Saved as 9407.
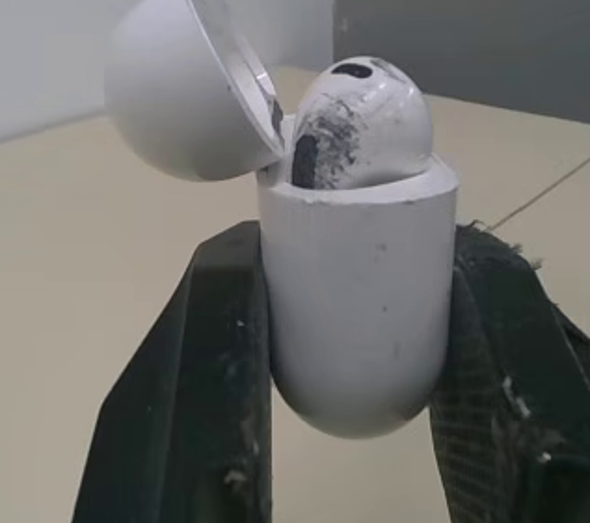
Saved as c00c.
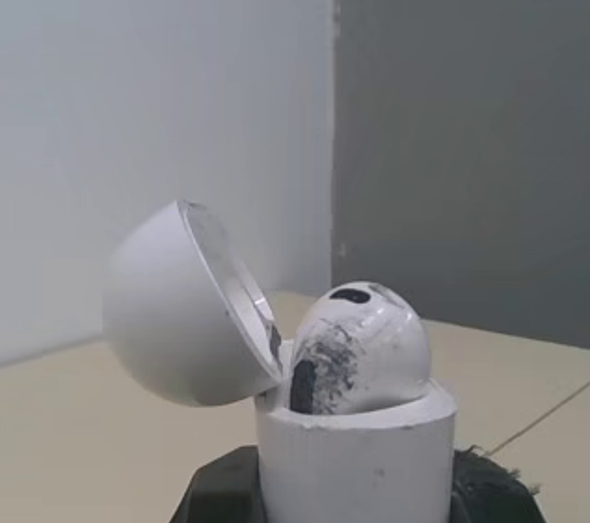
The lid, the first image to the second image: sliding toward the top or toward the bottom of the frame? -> toward the bottom
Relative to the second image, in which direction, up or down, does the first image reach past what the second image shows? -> down
